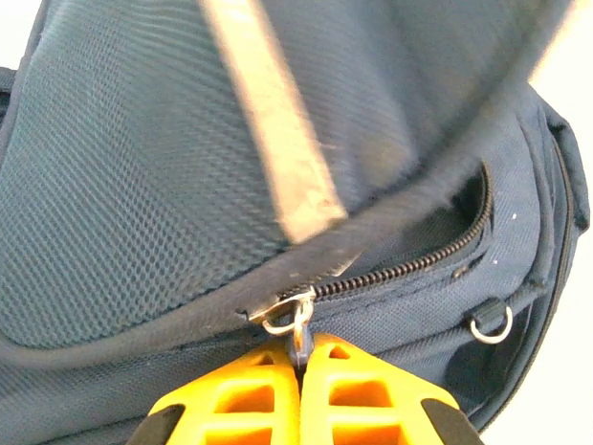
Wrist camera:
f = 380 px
Depth ordering question: the point at x=400, y=213 in front of the point at x=541, y=371 relative to the camera? True or false? true
Depth ordering question: the point at x=437, y=410 in front of the point at x=565, y=55 relative to the camera? True or false? true
In this picture, how far from the camera is the point at x=311, y=225? Give it in centimeters. 7.5cm
What depth would a depth sensor at the camera report for the point at x=237, y=198? Give it in centimeters. 7.6cm
Looking at this photo, what's the depth of the point at x=385, y=370? Give it in centimeters. 7.3cm
